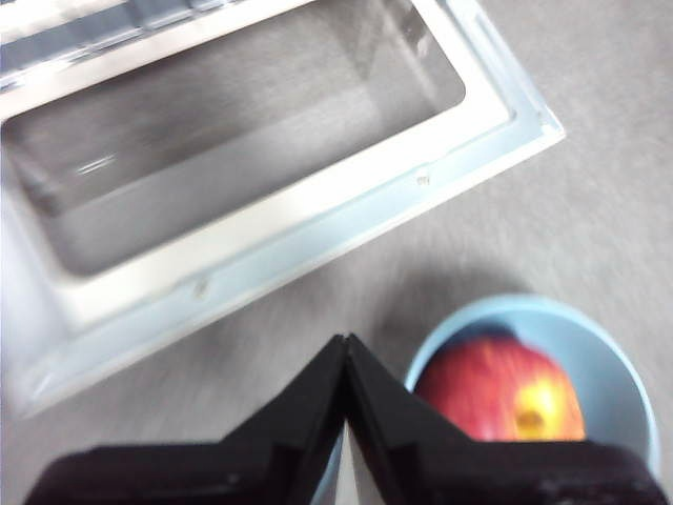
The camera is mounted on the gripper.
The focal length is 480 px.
(1) Could you figure out which of the open door at x=273, y=231 and the point at x=439, y=48 is farther away?
Solution: the point at x=439, y=48
(2) From the camera's point of view, is the bowl at x=620, y=367 more than 10 cm away?
Solution: yes
(3) How far off is the point at x=425, y=275 from whoever took this picture, in cm?
Solution: 27.3 cm from the camera.
(4) how much farther is the point at x=549, y=277 compared to the point at x=94, y=74
(Unit: cm)
Solution: Close to 6.1 cm.
(5) Tell me how far it is between the open door at x=273, y=231 and the bowl at x=620, y=367. (Unit: cm)
Solution: 17.4 cm or so.
(6) Depth estimate for the point at x=13, y=482, please. (Unit: cm)
Solution: The point at x=13, y=482 sits about 22.3 cm away.
(7) From this vantage point, how far off is the point at x=335, y=136, in cm?
Solution: I'd say 28.1 cm.
